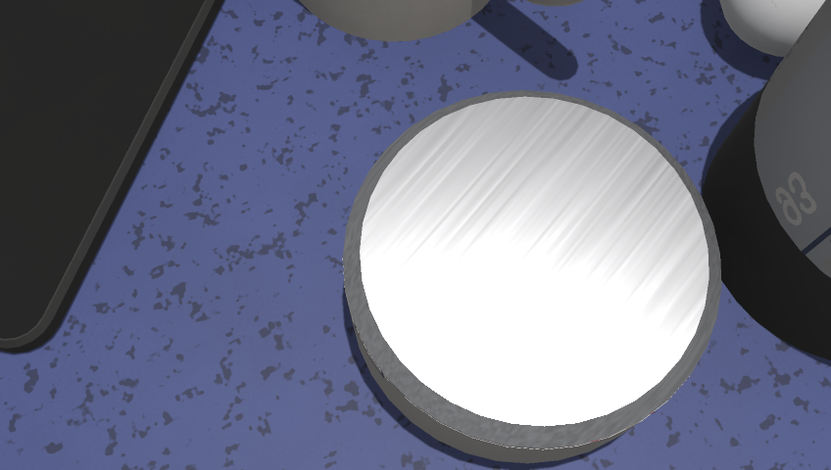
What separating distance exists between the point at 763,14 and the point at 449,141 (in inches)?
3.64

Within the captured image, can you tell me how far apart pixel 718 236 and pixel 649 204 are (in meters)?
0.035

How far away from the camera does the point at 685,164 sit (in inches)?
9.65

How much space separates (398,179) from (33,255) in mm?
96

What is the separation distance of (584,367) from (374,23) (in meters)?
0.116

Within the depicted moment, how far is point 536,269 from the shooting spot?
197 mm

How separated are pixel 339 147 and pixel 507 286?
7.4 centimetres

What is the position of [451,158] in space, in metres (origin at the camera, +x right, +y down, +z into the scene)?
(0.008, -0.018, 0.207)

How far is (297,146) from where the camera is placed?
0.809ft

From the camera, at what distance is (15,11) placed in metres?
0.252

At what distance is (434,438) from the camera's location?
21.5cm

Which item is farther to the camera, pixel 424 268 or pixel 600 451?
pixel 600 451

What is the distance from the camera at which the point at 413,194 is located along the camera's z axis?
20.4cm

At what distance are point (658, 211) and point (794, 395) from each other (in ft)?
0.207

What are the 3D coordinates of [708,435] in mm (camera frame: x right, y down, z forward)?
(71, 49, 220)

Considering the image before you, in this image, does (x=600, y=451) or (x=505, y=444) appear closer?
(x=505, y=444)

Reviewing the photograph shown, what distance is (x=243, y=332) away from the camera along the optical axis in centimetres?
22.8

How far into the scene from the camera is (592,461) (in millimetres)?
217

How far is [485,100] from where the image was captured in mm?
213

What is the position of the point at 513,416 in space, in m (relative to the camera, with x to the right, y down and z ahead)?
(0.020, 0.038, 0.186)
